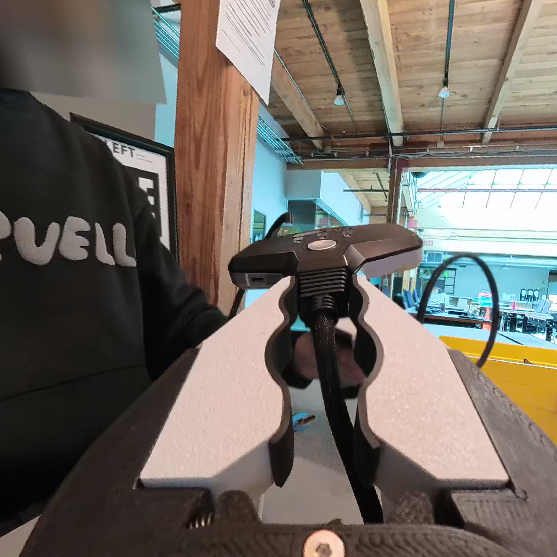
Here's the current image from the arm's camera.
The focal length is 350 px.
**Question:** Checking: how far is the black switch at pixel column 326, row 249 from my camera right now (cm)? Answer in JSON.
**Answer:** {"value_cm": 16.5}

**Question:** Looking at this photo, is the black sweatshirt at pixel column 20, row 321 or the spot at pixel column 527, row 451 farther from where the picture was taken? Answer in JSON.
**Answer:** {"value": "black sweatshirt at pixel column 20, row 321"}

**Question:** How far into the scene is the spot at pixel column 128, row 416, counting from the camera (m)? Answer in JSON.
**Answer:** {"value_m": 0.077}

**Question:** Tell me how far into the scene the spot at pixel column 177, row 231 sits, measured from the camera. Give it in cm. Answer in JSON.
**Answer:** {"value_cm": 97.1}

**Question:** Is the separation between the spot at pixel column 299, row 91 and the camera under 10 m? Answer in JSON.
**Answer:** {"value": true}

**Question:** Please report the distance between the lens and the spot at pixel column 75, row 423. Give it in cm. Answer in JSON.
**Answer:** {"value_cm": 34.9}

